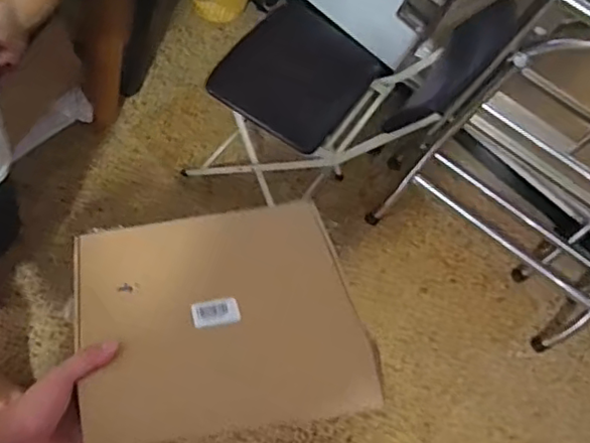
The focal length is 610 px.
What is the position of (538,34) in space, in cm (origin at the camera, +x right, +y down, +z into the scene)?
(49.9, -40.6, 142.4)

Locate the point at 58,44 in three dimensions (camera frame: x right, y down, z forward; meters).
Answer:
(-0.580, -0.436, 1.393)

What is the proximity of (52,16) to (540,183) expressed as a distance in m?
1.40

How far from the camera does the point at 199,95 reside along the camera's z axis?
75.03 inches

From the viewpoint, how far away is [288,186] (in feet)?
6.10

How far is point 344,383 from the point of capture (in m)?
0.75

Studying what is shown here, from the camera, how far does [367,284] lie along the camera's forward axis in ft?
5.83

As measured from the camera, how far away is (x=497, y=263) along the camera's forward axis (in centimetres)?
197.7

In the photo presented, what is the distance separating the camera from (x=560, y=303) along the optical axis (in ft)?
6.46

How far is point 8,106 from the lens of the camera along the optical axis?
52.86 inches

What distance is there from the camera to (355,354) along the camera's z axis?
0.76 m

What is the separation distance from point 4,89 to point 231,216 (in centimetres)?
83.5

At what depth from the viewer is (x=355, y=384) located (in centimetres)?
74.7

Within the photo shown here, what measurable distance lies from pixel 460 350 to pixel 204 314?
1.30 metres

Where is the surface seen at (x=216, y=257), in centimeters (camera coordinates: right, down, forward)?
(-10.4, 4.4, 78.0)
